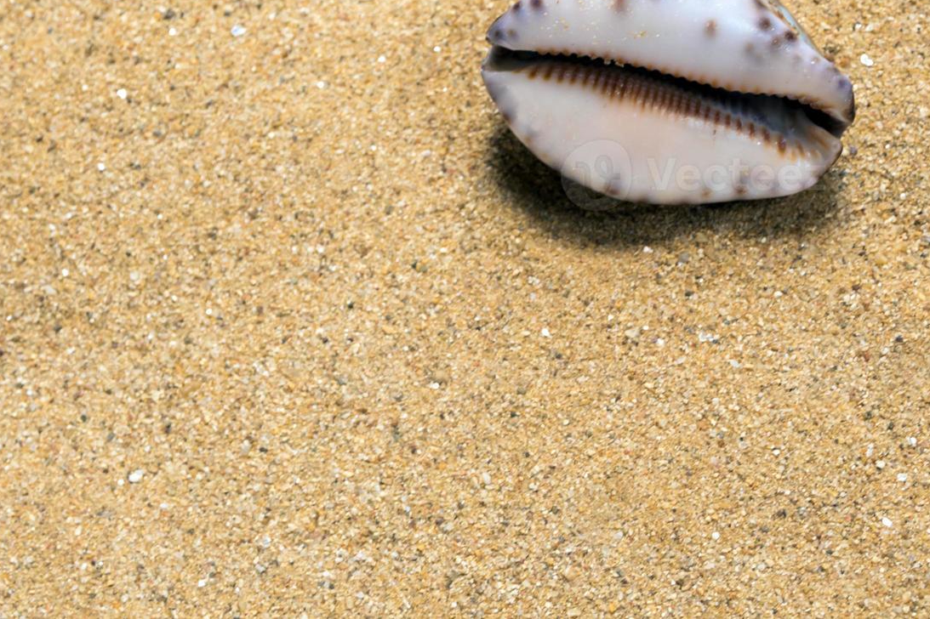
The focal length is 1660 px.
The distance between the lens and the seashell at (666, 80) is 33.0 centimetres.
